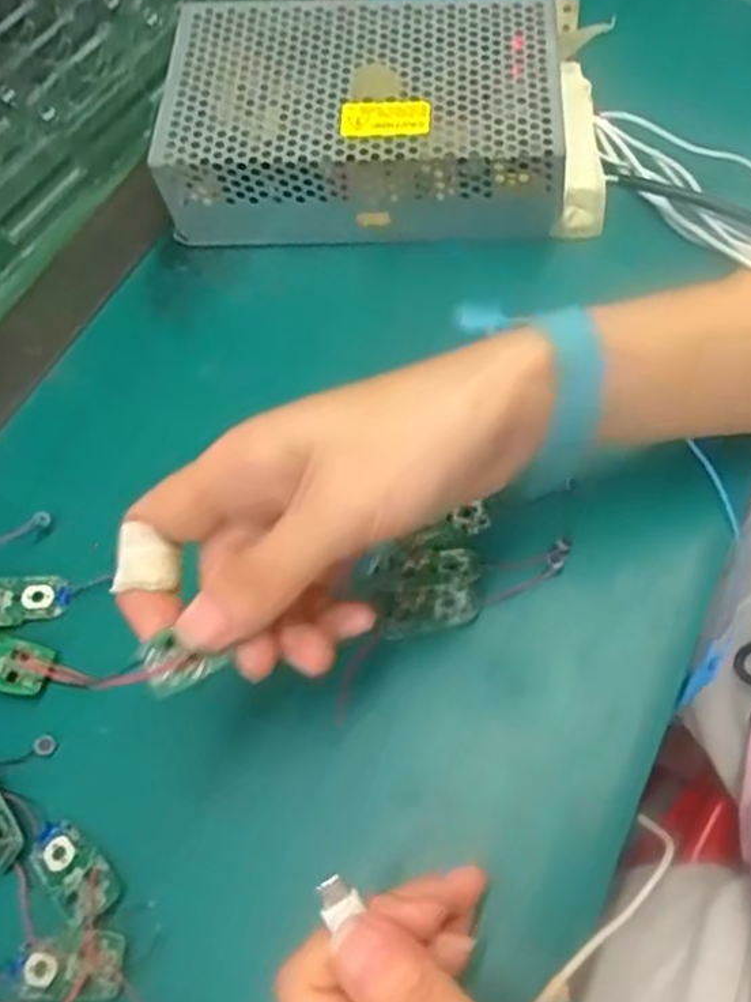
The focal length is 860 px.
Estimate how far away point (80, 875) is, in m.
0.288
